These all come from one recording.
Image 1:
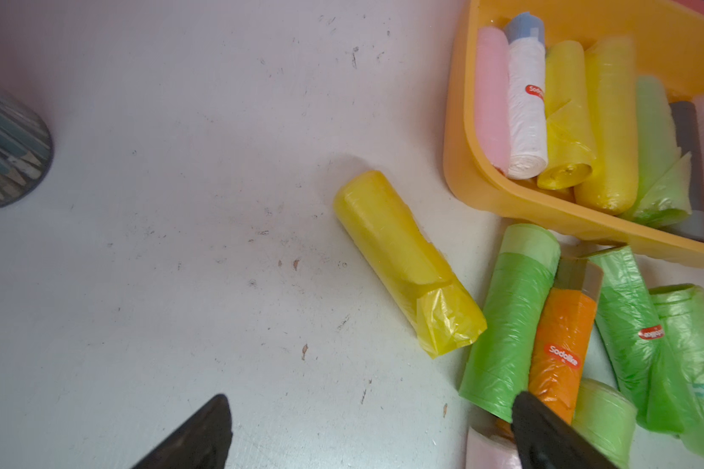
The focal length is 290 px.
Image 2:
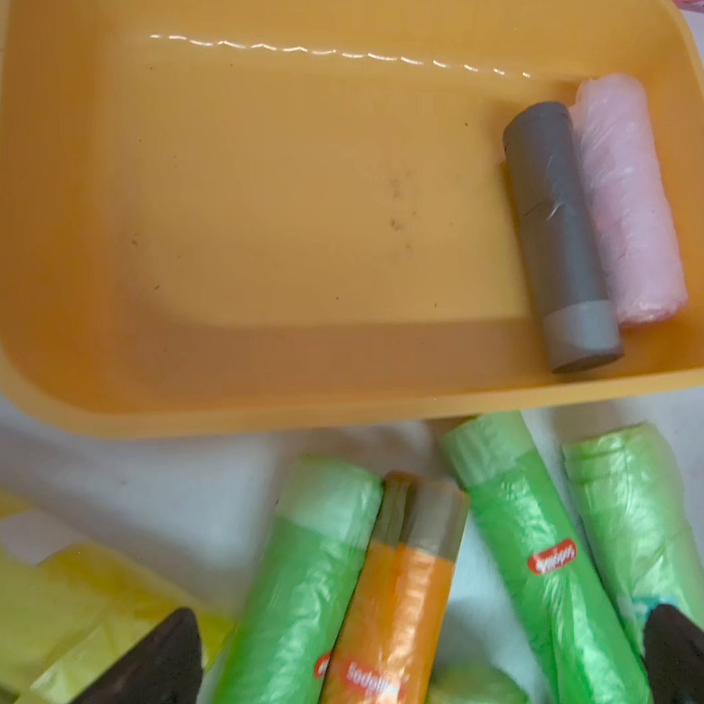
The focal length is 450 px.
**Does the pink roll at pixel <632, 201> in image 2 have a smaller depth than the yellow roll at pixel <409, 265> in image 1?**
no

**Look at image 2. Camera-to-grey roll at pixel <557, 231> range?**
about 0.256 m

